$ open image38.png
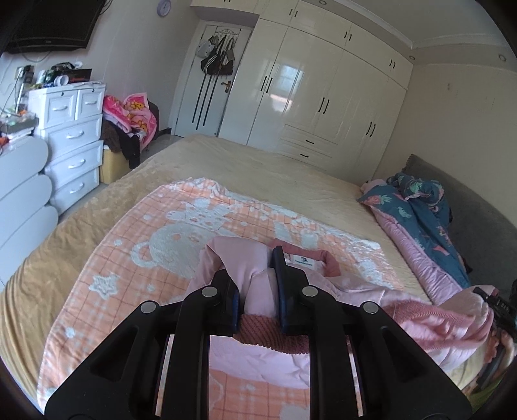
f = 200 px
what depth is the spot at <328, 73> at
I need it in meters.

2.0

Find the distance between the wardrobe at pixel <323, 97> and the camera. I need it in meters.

2.2

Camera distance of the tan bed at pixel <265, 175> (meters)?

1.1

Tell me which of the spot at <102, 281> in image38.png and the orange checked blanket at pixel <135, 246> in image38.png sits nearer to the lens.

spot at <102, 281> in image38.png

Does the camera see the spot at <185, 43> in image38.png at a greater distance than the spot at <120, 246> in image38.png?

yes

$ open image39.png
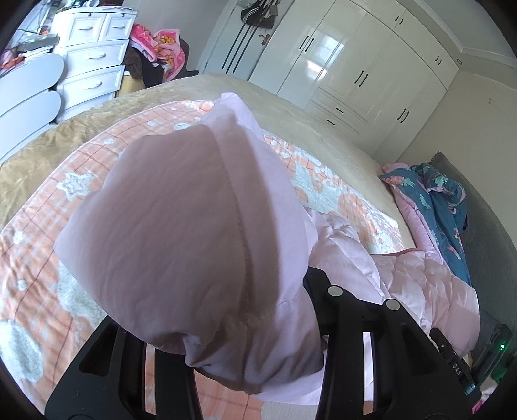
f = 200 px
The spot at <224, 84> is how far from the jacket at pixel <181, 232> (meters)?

1.1

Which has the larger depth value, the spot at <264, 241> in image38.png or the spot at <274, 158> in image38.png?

spot at <274, 158> in image38.png

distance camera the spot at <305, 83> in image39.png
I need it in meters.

2.0

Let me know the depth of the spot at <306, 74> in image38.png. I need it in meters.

2.1

